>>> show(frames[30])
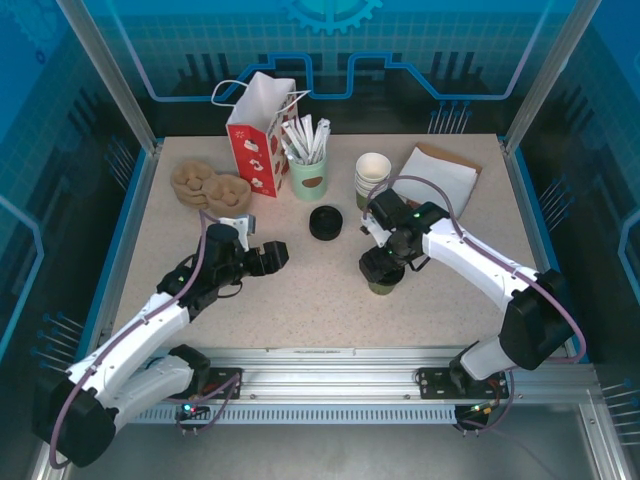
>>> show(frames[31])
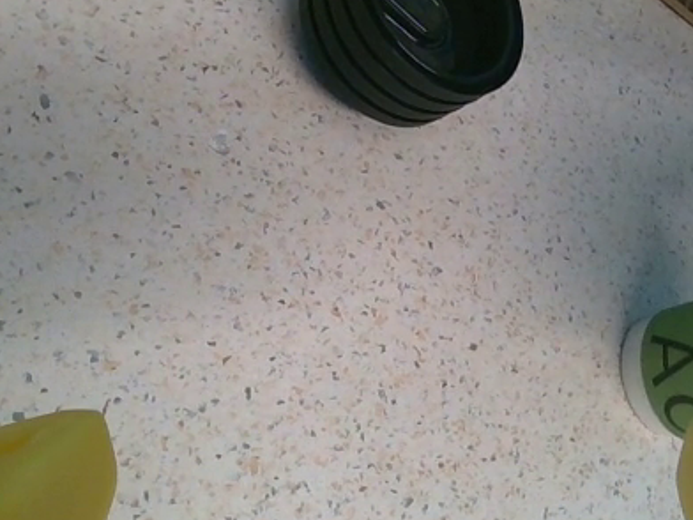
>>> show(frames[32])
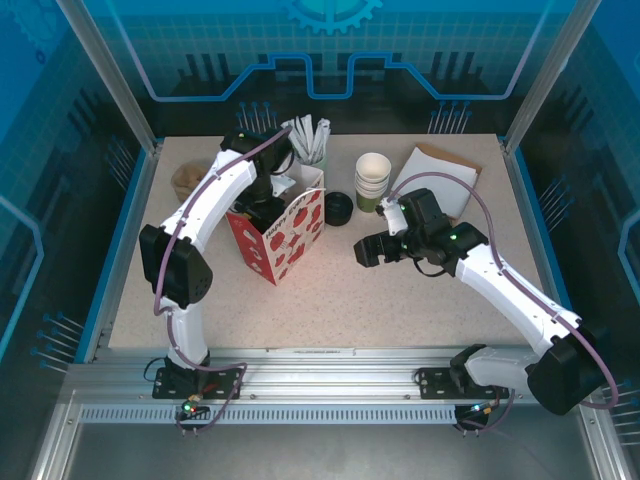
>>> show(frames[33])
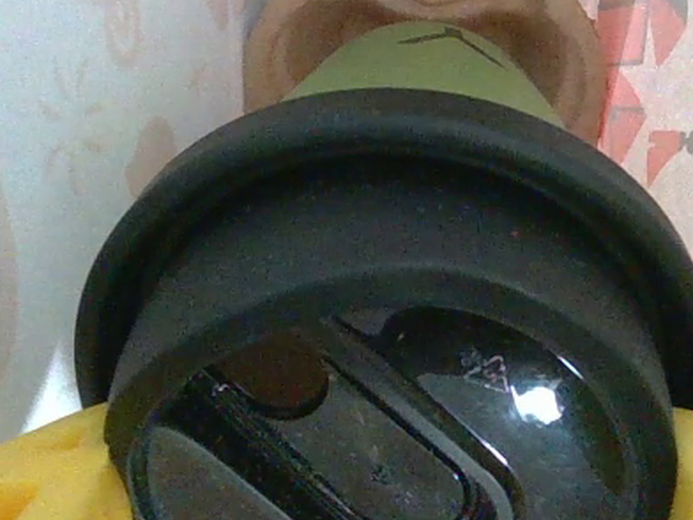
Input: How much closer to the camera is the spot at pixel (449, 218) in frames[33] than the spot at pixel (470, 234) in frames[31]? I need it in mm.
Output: 244
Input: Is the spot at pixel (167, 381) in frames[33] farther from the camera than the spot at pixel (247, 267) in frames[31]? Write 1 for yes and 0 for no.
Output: 0
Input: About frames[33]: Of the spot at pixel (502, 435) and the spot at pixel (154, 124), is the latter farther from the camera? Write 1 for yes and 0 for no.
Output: 1
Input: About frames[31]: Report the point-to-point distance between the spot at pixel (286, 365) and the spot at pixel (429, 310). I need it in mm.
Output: 69
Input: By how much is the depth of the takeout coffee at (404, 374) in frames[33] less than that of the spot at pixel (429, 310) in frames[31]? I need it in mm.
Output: 218
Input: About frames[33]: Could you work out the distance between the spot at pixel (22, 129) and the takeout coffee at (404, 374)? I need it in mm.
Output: 63
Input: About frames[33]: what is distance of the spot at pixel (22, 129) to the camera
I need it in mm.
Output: 97
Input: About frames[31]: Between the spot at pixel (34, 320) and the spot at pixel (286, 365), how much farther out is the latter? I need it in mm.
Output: 36
